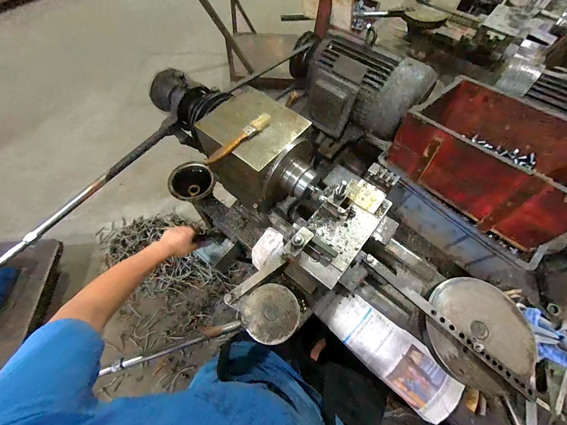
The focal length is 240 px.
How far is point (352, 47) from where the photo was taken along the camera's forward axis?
2.043 feet

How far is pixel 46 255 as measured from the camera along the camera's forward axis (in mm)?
1125

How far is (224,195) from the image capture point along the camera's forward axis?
742 mm

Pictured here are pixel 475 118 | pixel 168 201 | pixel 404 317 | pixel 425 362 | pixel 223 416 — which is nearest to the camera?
pixel 223 416

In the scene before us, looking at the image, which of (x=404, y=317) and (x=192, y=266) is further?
(x=192, y=266)

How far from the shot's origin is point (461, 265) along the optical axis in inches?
24.93

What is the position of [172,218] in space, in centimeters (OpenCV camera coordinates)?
(-64.3, 3.2, 141.3)

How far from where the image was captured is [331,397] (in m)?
0.52

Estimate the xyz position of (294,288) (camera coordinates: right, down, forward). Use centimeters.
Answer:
(2.2, 14.9, 47.6)

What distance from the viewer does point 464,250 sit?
23.84 inches

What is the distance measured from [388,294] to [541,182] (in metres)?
0.33

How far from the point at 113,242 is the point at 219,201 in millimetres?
1034

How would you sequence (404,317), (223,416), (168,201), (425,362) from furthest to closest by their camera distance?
(168,201) → (425,362) → (404,317) → (223,416)

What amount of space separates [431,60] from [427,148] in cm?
96.8

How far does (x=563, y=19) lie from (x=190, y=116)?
1.20 m

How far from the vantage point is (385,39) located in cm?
121.3

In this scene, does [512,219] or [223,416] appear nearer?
[223,416]

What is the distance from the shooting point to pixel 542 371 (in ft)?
1.67

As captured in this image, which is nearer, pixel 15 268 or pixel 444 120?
pixel 444 120

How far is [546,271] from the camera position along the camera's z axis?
2.044 ft

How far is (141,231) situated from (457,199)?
1395mm

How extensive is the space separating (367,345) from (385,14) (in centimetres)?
123.3

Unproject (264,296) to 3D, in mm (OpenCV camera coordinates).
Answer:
(-35, 155, 450)
